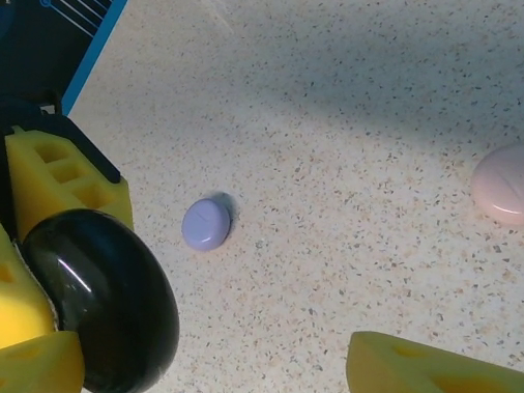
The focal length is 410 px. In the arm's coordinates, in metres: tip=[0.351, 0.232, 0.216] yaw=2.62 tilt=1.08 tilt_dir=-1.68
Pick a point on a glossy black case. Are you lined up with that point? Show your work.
Glossy black case: at (109, 301)
Going straight down, the gripper lands at: (422, 386)
Offset right in the picture ≈ -0.012 m
Offset up in the picture ≈ 0.008 m
Picture right, in the arm's axes = (cos(yaw), sin(yaw)) = (cos(2.62), sin(2.62)) = (-0.867, 0.498)
Picture up, in the arm's axes = (-sin(yaw), cos(yaw)) = (-0.498, -0.867)
Move = offset right · picture right + offset up · picture up = -0.012 · (-0.867, 0.498) + 0.008 · (-0.498, -0.867) = (0.006, -0.013) m
Goal = tip + move = (0.351, 0.232) + (0.006, -0.013) = (0.357, 0.219) m
Length of the move = √(0.006² + (-0.013)²) = 0.014 m
Lined up (within 0.02 m)? 0.014 < 0.02, so yes
